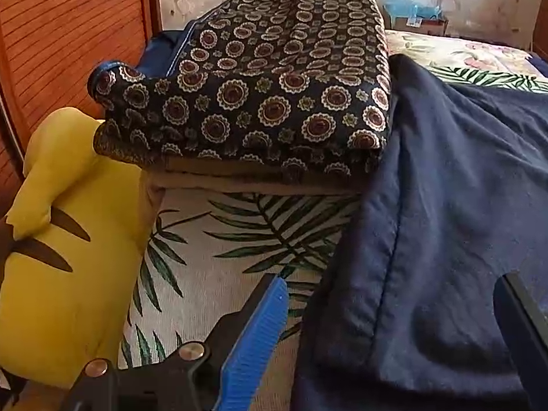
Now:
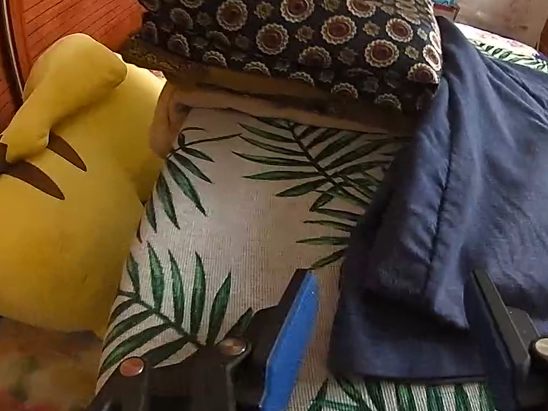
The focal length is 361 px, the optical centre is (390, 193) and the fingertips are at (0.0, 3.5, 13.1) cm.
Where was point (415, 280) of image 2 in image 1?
[360, 352]
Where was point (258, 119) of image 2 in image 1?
[226, 195]
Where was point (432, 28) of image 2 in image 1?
[377, 82]
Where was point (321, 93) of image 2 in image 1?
[274, 168]
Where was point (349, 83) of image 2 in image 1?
[296, 157]
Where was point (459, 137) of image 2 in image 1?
[409, 196]
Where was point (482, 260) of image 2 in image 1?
[434, 321]
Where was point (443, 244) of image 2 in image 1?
[387, 315]
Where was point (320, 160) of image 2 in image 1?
[284, 231]
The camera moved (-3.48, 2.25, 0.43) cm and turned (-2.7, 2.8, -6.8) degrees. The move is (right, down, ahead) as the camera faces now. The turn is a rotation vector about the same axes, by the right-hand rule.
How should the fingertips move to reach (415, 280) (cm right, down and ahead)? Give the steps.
In image 1: (360, 352)
Lens distortion: large, but it has little effect on this depth
Corrected for the turn = (360, 352) rotated by (2.7, -2.8, 6.8) degrees = (326, 327)
Shift in x = 326 - 415 = -89 px
Pixels from centre = 326 - 390 = -64 px
Depth = (focal length * move right - pixels from centre * move ahead) / shift = (361 * (-3.48) - (-64) * 0.43) / (-89) = (-1256.28 - (-27.52)) / (-89) = -1228.76 / (-89) = 13.8 cm
Right of the camera = (x - centre x) * depth / focal length = (415 - 390) * 13.8 / 361 = 1.0 cm
Down from the camera = (y - centre y) * depth / focal length = (280 - 193) * 13.8 / 361 = 3.3 cm
From the fingertips = (right, down, depth) - fingertips = (1.0, 3.3, 13.8) - (0.0, 3.5, 13.1) = (1.0, -0.2, 0.7) cm
Between the fingers? maybe
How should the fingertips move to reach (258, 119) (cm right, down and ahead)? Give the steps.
In image 1: (226, 195)
Lens distortion: too large to triangulate
Depth: about 20.7 cm
Right of the camera: about -8.1 cm
Down from the camera: about -4.5 cm
From the fingertips = (right, down, depth) - fingertips = (-8.1, -4.5, 20.7) - (0.0, 3.5, 13.1) = (-8.1, -8.0, 7.6) cm
Between the fingers? no
